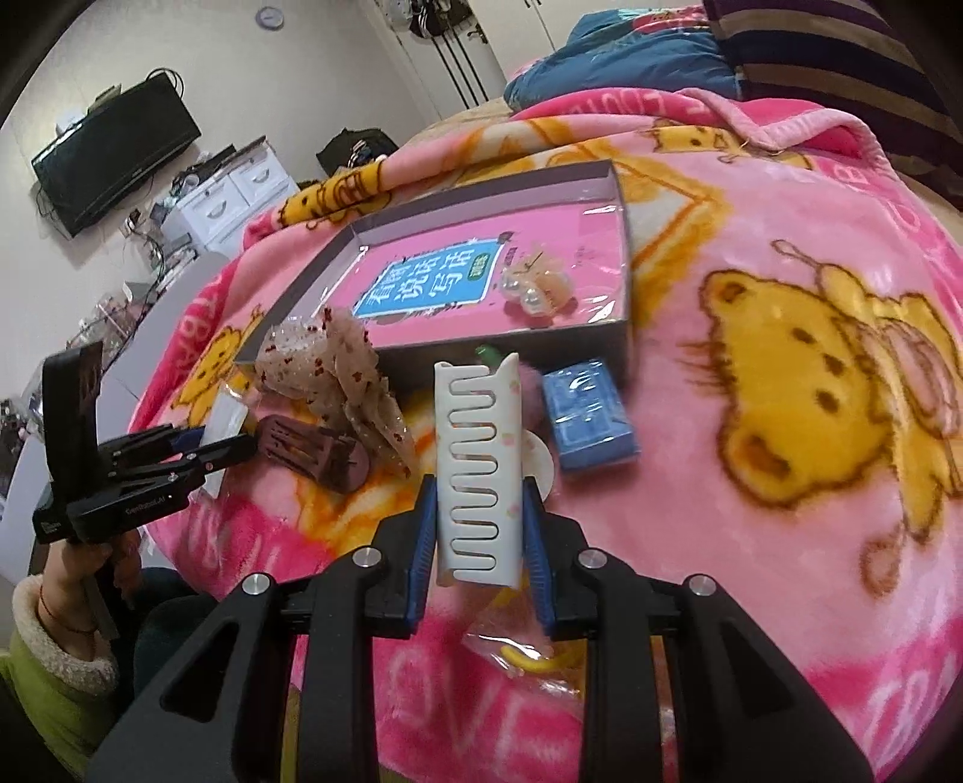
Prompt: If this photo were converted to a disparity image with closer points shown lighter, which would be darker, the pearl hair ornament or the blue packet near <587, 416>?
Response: The pearl hair ornament.

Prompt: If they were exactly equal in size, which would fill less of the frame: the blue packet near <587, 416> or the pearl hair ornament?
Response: The pearl hair ornament.

